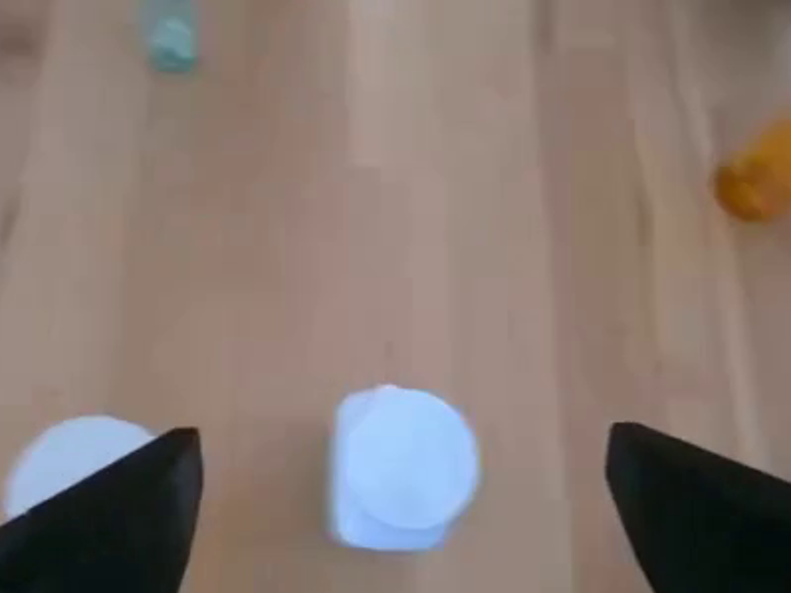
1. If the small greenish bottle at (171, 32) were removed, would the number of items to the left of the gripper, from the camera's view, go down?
yes
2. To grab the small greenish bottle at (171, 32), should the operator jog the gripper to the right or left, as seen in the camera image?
left
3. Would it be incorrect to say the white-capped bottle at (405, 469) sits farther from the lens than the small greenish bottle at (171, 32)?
yes
